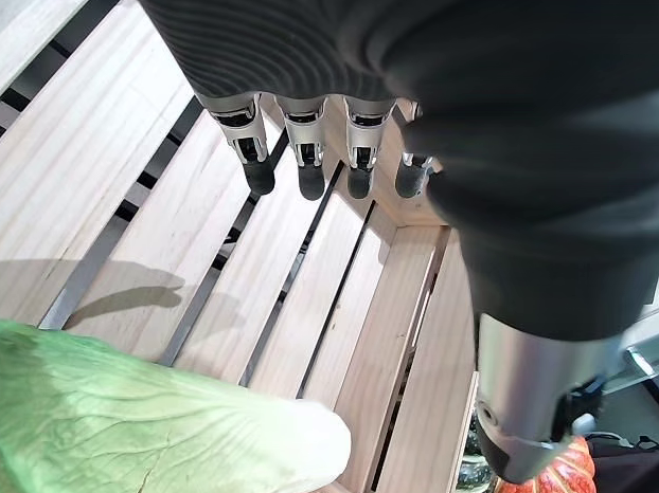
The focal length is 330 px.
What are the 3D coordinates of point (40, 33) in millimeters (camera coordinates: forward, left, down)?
(198, 166, -122)

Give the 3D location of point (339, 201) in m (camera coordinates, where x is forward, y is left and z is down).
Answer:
(0.388, -0.012, -0.052)

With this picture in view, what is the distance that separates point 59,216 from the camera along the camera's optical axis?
0.21 metres

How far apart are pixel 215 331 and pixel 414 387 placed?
216 millimetres

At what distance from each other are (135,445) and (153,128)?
201 millimetres

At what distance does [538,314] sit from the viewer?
7.0cm

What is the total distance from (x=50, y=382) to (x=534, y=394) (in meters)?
0.19

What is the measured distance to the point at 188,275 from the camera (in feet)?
0.87

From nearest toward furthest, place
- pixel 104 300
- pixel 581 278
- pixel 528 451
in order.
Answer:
pixel 581 278 → pixel 528 451 → pixel 104 300

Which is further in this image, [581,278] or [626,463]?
[626,463]

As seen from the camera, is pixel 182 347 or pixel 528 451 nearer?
pixel 528 451

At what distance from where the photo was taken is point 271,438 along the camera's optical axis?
0.22 meters

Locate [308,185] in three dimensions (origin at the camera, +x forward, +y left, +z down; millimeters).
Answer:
(168, 10, -30)

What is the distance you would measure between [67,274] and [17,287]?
24 millimetres

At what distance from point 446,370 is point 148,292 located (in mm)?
289

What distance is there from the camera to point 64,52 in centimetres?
20.7

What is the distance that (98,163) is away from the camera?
220mm

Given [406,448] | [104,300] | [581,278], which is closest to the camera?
[581,278]

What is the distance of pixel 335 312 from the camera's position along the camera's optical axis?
0.39m

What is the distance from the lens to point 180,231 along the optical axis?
0.26 metres

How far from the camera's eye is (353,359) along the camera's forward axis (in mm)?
407

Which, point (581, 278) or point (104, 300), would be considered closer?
point (581, 278)

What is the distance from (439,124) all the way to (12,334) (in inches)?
8.06
